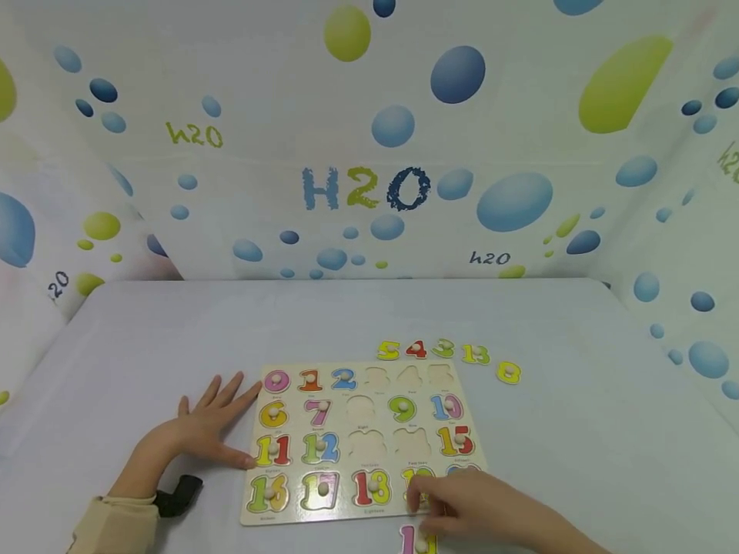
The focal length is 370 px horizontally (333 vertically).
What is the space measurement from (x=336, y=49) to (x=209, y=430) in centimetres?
51.2

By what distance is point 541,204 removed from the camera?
0.638 meters

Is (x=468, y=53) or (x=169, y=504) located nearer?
(x=169, y=504)

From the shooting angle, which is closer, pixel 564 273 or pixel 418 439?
pixel 418 439

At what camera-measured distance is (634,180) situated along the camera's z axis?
665mm

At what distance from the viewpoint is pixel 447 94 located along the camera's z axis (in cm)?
47.4

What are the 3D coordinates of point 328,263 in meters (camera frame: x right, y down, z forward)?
(-0.079, -0.029, 0.707)

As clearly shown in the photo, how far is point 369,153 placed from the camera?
2.023 feet

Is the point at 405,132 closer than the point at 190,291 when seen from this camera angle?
Yes

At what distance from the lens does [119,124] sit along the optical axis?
466mm

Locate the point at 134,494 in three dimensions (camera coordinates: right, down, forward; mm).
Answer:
(-231, 237, 355)

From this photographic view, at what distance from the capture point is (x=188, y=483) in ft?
1.337

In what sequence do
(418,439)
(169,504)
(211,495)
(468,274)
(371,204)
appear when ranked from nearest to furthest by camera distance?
(169,504) → (211,495) → (418,439) → (371,204) → (468,274)

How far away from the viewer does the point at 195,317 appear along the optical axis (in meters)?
0.628

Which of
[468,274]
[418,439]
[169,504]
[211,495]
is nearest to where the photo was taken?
[169,504]

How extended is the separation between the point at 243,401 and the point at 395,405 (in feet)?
0.691

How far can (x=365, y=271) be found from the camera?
0.728 meters

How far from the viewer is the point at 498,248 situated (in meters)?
0.726

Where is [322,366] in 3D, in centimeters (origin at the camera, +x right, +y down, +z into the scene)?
(-7.2, 15.2, 56.5)

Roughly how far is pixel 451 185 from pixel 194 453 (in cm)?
53.3

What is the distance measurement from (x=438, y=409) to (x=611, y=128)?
0.508 meters

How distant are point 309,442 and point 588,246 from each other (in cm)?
68.0

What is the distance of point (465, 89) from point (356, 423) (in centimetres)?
50.3
